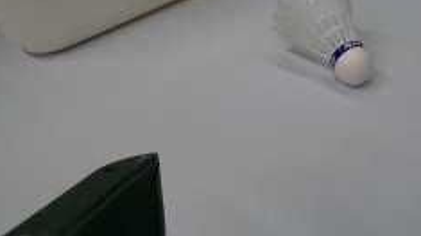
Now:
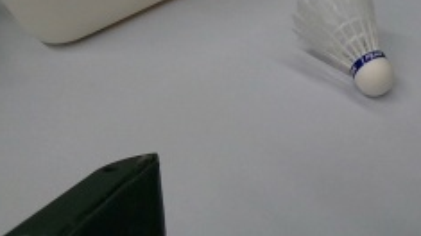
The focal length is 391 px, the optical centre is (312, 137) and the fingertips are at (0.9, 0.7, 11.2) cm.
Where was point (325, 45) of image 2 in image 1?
[305, 40]
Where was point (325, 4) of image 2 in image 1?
out of view
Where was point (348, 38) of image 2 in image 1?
[326, 30]
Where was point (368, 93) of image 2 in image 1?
[347, 83]
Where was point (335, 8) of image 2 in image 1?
[313, 2]
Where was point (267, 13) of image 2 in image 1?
[250, 19]
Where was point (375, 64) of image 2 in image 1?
[353, 53]
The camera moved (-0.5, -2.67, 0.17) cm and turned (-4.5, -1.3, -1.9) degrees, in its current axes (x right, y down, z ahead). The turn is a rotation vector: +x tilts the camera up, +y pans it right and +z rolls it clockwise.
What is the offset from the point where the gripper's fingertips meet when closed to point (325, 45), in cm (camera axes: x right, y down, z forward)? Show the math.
Same point in image 1: (305, 40)
Lens distortion: small
Corrected for the turn = (305, 40) rotated by (4.5, 1.3, 1.9) degrees = (318, 7)
Disparity in y = 7 - 45 = -38 px
Pixels from centre = 7 - 137 = -130 px
Depth = (focal length * move down - pixels from centre * move ahead) / disparity = (391 * (-2.67) - (-130) * 0.17) / (-38) = (-1043.97 - (-22.1)) / (-38) = -1021.87 / (-38) = 26.9 cm
Right of the camera = (x - centre x) * depth / focal length = (325 - 312) * 26.9 / 391 = 0.9 cm
Down from the camera = (y - centre y) * depth / focal length = (45 - 137) * 26.9 / 391 = -6.3 cm
From the fingertips = (right, down, depth) - fingertips = (0.9, -6.3, 26.9) - (0.9, 0.7, 11.2) = (0.0, -7.0, 15.7) cm
Between the fingers? no
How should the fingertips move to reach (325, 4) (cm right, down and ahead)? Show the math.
Same point in image 1: out of view, so can't triangulate
Estimated depth ~ 25.5 cm
Right of the camera = (x - centre x) * depth / focal length = (325 - 312) * 25.5 / 391 = 0.8 cm
Down from the camera = (y - centre y) * depth / focal length = (4 - 137) * 25.5 / 391 = -8.7 cm
From the fingertips = (right, down, depth) - fingertips = (0.8, -8.7, 25.5) - (0.9, 0.7, 11.2) = (-0.1, -9.4, 14.3) cm
Between the fingers? no
